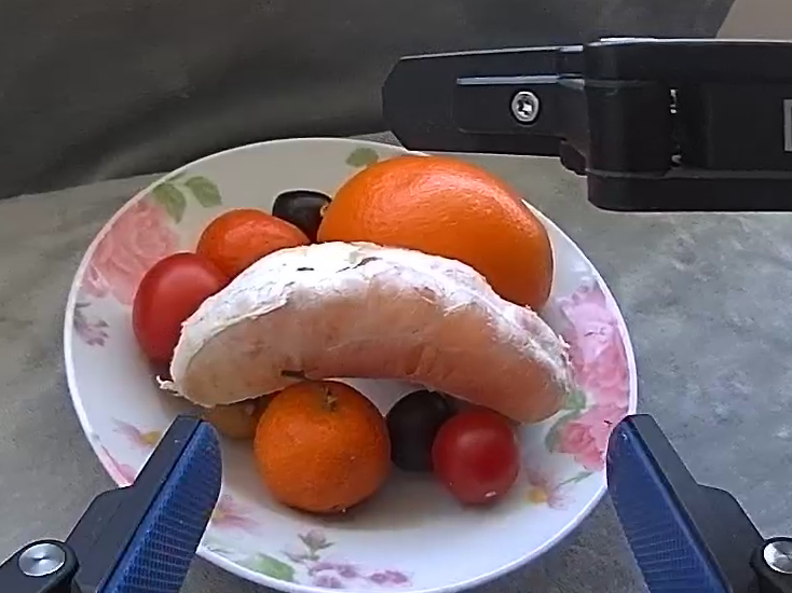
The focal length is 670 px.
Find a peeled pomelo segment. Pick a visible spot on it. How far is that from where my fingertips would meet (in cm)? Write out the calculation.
Where the fingertips would meet: pixel (413, 423), depth ~ 13.1 cm
Peeled pomelo segment: pixel (316, 309), depth ~ 15.9 cm
Forward = object depth - fingertip depth = 15.9 - 13.1 = 2.8 cm
Right of the fingertips ~ -2.3 cm
Down from the fingertips ~ -2.0 cm
Distance = sqrt(forward**2 + right**2 + down**2) = sqrt(2.8**2 + (-2.3)**2 + (-2.0)**2) = 4.1 cm
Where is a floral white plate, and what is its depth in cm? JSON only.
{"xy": [406, 543], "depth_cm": 16.0}
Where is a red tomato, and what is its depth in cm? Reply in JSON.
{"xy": [472, 446], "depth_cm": 17.0}
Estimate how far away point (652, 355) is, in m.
0.253
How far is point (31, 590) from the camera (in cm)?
6.6
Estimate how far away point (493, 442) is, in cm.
17.2
